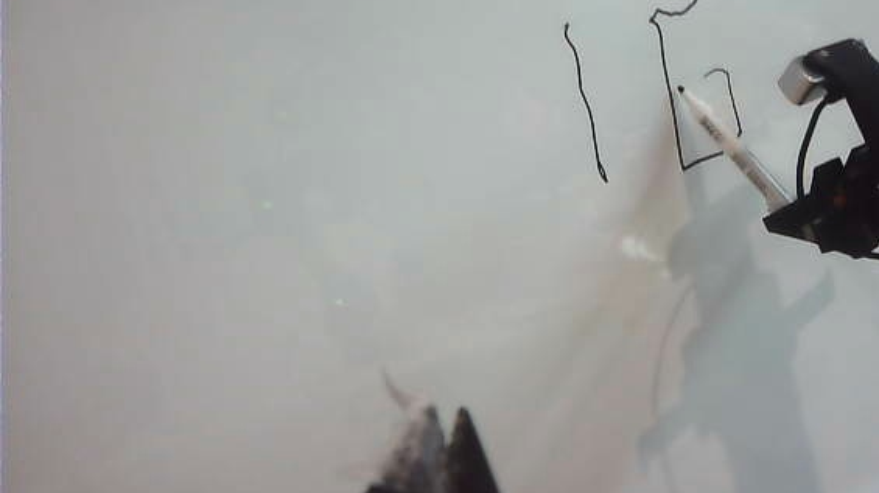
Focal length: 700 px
How much more forward travel do the fingers need to be level with the whiteboard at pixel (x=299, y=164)?

37.4 cm.

Quick one: lateral offset from the jaws to the whiteboard?

Left by 14.7 cm.

